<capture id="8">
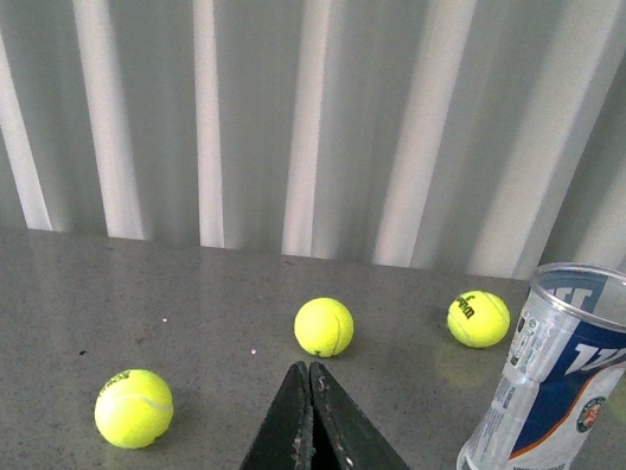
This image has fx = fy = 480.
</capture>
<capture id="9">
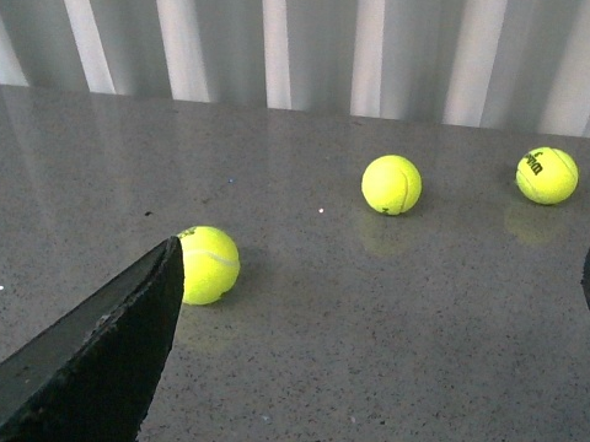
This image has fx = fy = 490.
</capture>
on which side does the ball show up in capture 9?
right
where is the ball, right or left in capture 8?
left
